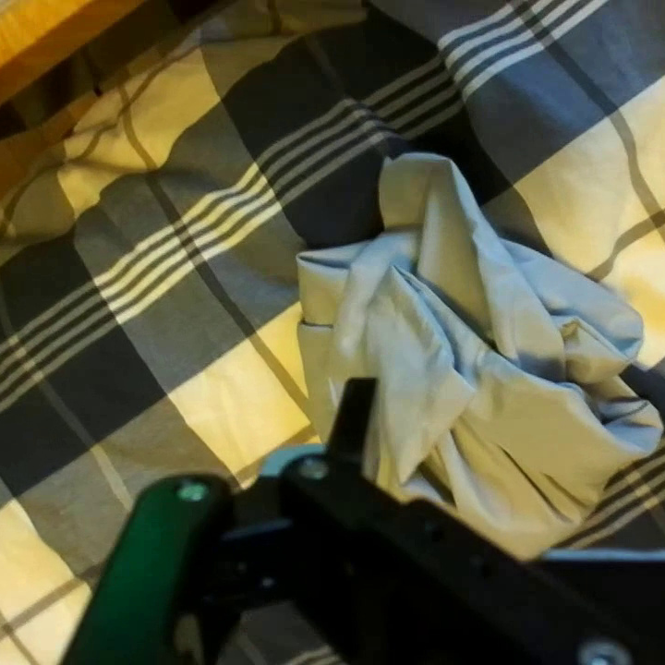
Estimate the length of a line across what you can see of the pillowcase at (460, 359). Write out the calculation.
Actual size ≈ 22.7 cm
Edge pixels: (323, 249), (608, 478)
Size in the image = √((608 − 323)² + (478 − 249)²) = 366 px
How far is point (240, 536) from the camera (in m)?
0.109
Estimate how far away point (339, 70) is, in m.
0.454
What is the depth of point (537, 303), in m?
0.379
